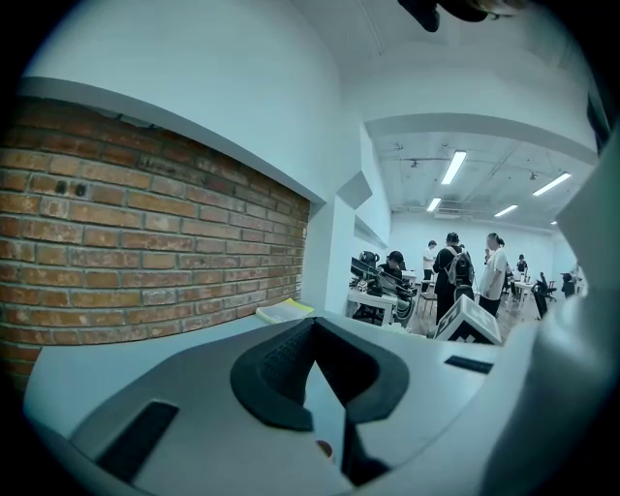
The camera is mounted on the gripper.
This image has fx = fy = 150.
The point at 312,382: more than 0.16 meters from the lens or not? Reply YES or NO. YES
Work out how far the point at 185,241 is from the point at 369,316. Roughly 2.60 meters
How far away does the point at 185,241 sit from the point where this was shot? Roughly 0.40 meters
